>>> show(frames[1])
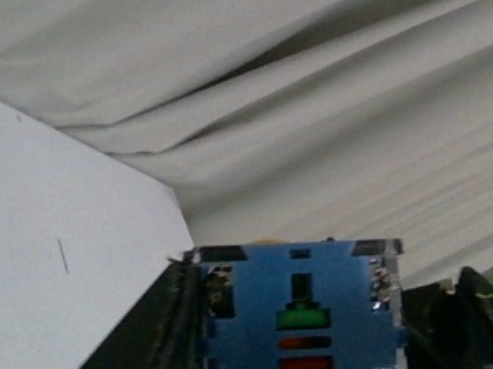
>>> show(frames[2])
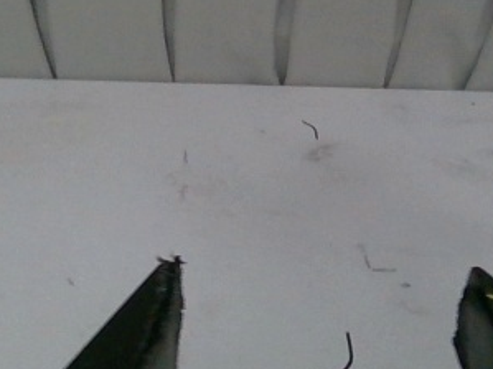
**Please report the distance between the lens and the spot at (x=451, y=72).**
about 68.4 centimetres

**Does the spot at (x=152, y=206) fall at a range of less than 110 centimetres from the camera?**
yes

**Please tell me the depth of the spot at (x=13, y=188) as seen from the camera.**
about 53.8 centimetres

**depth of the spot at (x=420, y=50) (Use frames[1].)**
about 79.2 centimetres

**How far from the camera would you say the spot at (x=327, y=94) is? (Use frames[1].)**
about 81.8 centimetres

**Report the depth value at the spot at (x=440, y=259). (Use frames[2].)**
about 48.4 centimetres

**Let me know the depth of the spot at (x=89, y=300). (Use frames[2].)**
about 44.0 centimetres

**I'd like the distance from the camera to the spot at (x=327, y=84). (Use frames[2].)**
about 69.2 centimetres

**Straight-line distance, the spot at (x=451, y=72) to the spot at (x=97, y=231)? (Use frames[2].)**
about 40.6 centimetres

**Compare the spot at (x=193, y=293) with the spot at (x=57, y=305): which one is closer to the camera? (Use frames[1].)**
the spot at (x=193, y=293)

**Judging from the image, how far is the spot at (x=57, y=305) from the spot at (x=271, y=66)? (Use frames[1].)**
about 33.8 centimetres

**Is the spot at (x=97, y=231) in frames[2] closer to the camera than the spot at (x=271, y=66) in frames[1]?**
yes

